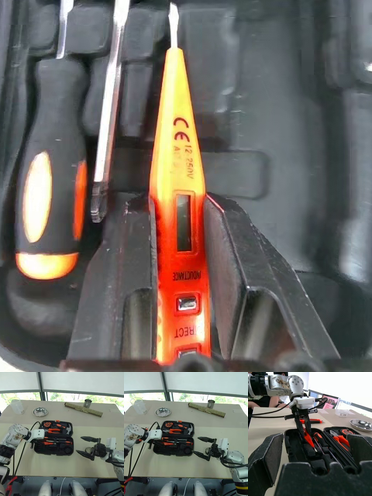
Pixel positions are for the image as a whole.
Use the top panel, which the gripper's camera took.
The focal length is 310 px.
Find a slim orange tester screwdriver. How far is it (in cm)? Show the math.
Pixel: (174, 225)
Opposite edges: (150, 184), (205, 182)
Apparent span = sqrt((205 - 150)^2 + (184 - 182)^2) = 55 px
Physical span: about 1.7 cm
Depth = focal length * physical span / apparent span = 310 * 1.7 / 55 = 9.6 cm
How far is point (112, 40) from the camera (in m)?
0.115
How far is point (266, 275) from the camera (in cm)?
6.3
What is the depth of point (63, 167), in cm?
11.1
